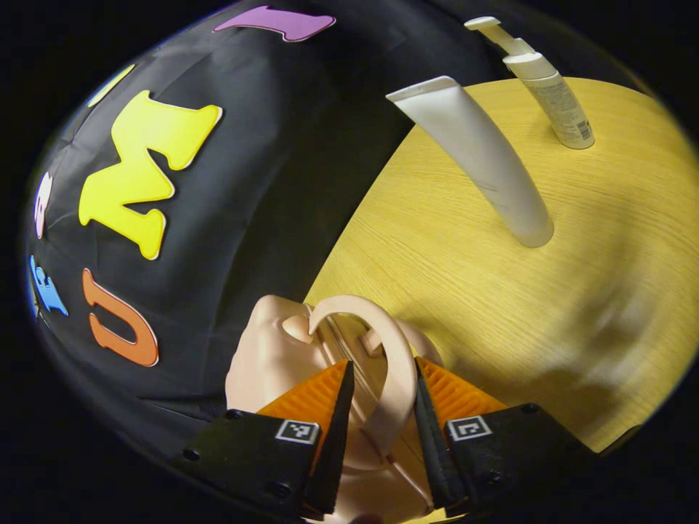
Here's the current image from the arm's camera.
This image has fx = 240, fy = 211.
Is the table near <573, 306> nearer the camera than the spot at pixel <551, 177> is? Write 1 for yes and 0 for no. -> 1
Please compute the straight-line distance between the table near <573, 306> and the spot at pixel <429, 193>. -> 22.0 cm
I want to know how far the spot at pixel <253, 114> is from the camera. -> 27.4 cm
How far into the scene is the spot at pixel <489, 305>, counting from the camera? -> 15.5 cm
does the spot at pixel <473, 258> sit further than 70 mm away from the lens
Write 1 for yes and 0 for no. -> 1
